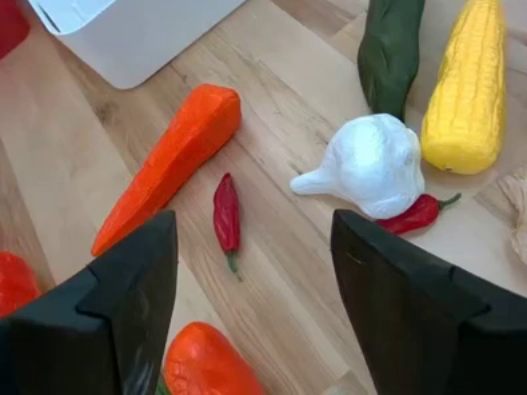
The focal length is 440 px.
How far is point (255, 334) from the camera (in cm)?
24.4
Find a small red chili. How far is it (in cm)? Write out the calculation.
Pixel: (226, 215)
Edges: (227, 174), (227, 260)
Span in pixels = 260 − 174 = 86 px
Real span ≈ 5.6 cm
Depth = focal length × real span ÷ span in pixels = 440 × 5.6 ÷ 86 = 28.7 cm
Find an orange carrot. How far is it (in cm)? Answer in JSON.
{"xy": [175, 162], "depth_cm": 29.3}
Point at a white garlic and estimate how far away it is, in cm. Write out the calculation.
Pixel: (367, 168)
Edges: (331, 140), (406, 209)
Span in pixels = √((406 − 331)² + (209 − 140)²) = 102 px
Real span ≈ 5.1 cm
Depth = focal length × real span ÷ span in pixels = 440 × 5.1 ÷ 102 = 22.0 cm
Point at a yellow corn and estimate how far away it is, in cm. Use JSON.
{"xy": [468, 83], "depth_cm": 23.3}
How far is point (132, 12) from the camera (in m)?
0.314
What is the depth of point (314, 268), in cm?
24.9
